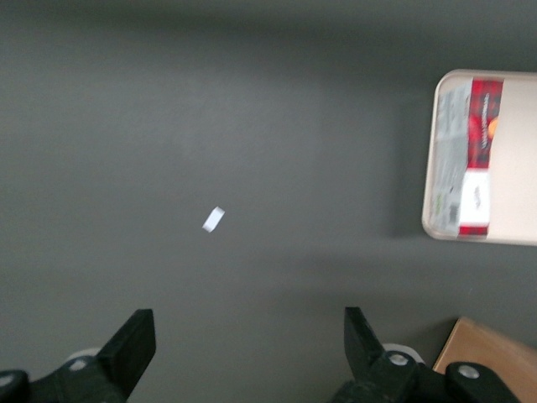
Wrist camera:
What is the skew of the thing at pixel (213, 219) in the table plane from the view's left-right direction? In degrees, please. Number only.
56

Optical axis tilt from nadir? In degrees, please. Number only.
5

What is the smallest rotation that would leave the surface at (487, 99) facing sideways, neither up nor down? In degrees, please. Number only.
77

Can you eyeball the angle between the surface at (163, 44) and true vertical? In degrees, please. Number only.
90

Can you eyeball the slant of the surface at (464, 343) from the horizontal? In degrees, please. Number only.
90

